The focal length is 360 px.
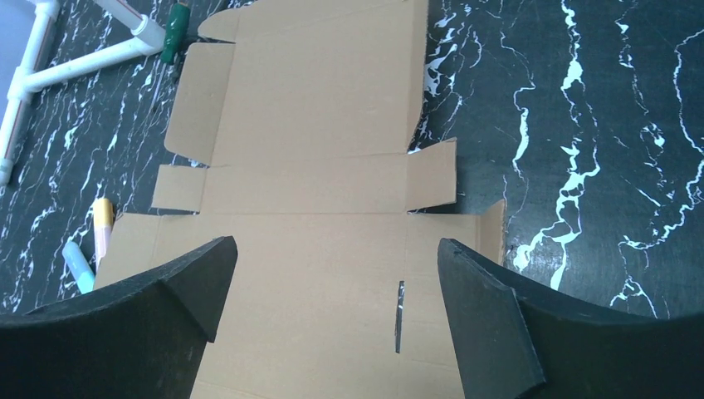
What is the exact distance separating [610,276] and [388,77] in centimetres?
26.5

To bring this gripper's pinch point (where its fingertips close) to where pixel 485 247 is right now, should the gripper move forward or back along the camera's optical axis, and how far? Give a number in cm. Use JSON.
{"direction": "forward", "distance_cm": 13.1}

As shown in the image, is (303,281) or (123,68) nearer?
(303,281)

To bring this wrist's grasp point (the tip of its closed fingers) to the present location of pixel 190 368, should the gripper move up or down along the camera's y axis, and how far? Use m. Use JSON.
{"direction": "down", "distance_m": 0.033}

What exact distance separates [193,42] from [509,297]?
58.3 cm

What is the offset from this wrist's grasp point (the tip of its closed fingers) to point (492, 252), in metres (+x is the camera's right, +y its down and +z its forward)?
(0.108, 0.017, 0.108)

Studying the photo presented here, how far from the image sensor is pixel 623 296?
252 mm

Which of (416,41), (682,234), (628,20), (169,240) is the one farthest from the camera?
(169,240)

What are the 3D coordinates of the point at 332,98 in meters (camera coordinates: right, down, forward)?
(-0.022, -0.116, 0.400)

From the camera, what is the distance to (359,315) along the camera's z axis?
322 mm

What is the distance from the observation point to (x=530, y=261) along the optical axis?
0.281m

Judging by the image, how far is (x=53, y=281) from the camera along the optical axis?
517mm

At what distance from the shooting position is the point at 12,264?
572mm

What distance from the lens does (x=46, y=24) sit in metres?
0.715

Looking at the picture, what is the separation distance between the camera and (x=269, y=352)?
1.143 feet

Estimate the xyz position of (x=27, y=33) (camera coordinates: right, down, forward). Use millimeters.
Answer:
(-701, -365, 770)

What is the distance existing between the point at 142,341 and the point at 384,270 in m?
0.255

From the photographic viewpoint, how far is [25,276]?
1.800 ft

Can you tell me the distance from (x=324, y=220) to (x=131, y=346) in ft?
0.935

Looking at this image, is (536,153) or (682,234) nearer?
(682,234)

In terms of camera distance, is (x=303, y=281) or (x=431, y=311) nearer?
(x=431, y=311)

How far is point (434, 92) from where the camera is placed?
352 millimetres

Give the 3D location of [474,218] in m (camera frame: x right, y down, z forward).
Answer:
(0.104, 0.013, 0.306)

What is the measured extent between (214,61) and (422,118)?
1.025 ft

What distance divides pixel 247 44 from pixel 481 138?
339mm

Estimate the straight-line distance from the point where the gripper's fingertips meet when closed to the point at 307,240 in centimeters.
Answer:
21.9

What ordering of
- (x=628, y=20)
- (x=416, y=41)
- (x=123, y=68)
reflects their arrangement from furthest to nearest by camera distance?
(x=123, y=68)
(x=416, y=41)
(x=628, y=20)
